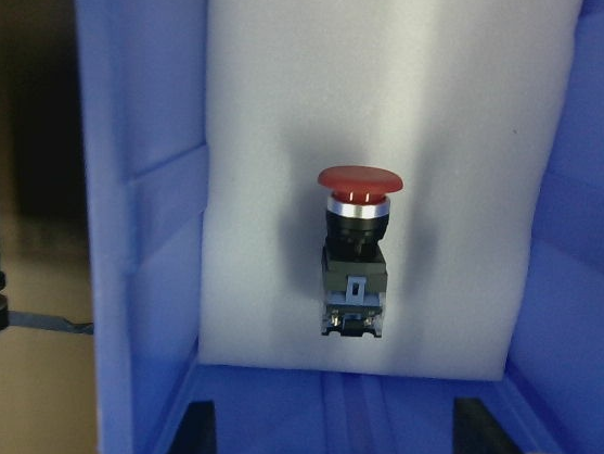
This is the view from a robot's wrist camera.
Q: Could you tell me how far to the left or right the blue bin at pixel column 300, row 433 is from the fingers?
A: The lateral move that lines the hand up with the blue bin is 0.4 in left.
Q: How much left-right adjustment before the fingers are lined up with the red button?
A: The TCP must translate sideways to align with the red button, by 0.6 in right.
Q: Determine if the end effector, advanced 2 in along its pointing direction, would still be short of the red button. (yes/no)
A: yes
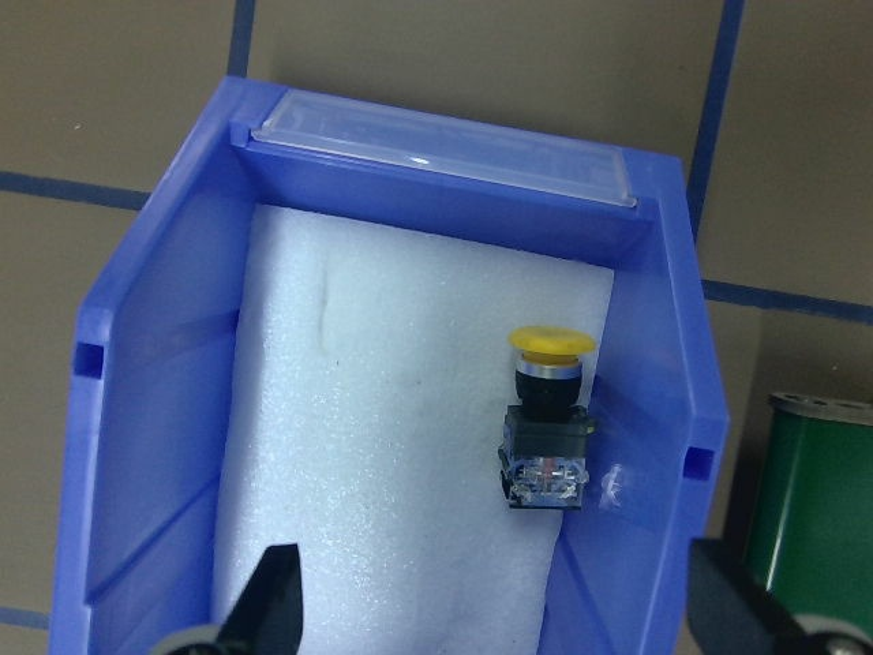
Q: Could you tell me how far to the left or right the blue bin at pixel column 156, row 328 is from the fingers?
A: The lateral move that lines the hand up with the blue bin is 4.4 in left.
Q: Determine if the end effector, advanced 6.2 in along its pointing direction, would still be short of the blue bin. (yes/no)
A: no
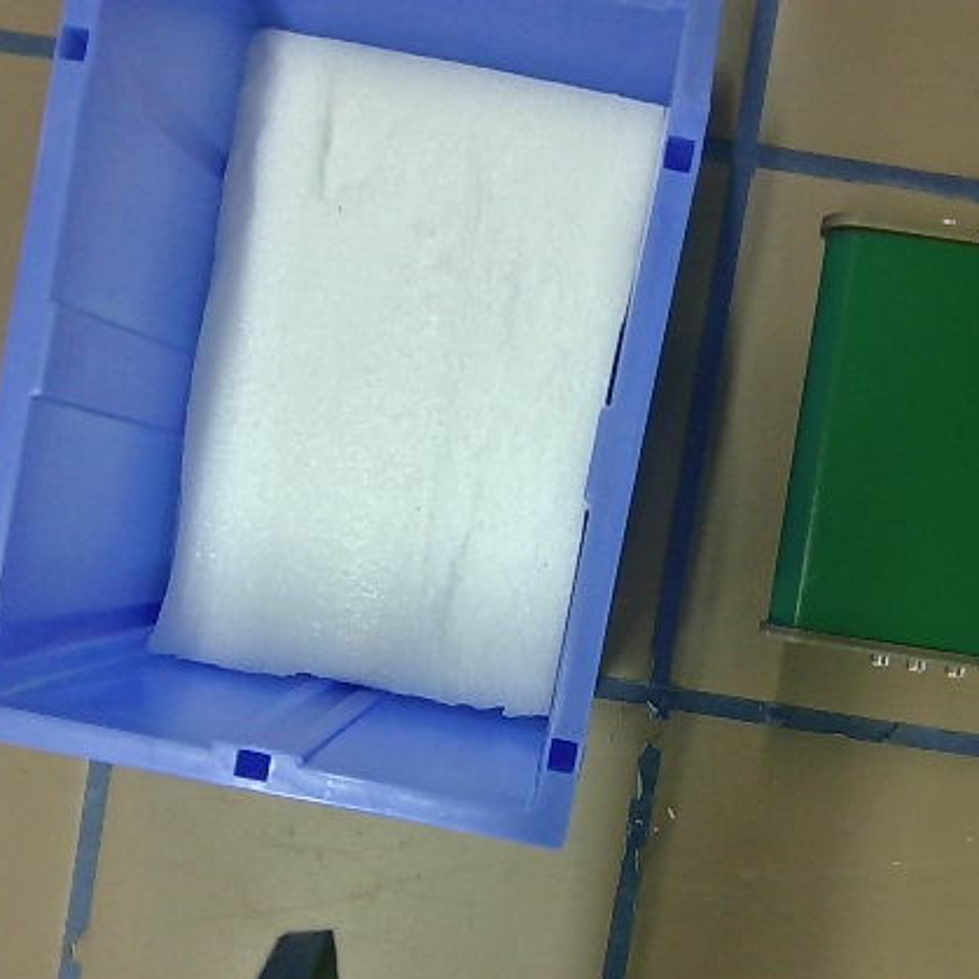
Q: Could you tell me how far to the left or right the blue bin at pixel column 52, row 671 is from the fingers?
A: The lateral move that lines the hand up with the blue bin is 7.7 in left.
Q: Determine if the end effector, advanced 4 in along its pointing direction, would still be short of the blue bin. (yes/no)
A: yes
